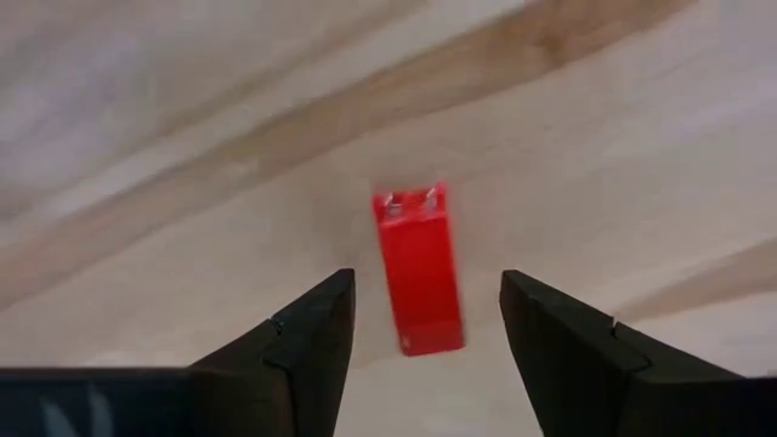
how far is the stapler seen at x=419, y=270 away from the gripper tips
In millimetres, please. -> 16
